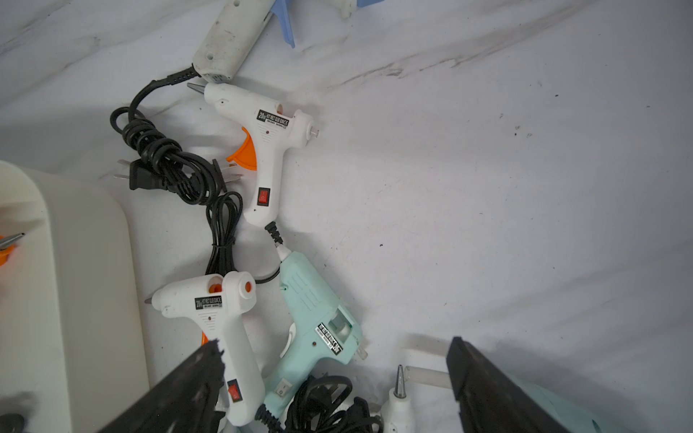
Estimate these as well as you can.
Exercise: find the lateral displacement from the fingertips to the white glue gun at (275, 132). Answer: 0.06 meters to the left
Which way must you shift to be aligned with the orange trigger at (244, 155): left or right? Answer: left
how far till the fingertips are even with the white glue gun at (275, 132) Answer: 0.16 meters
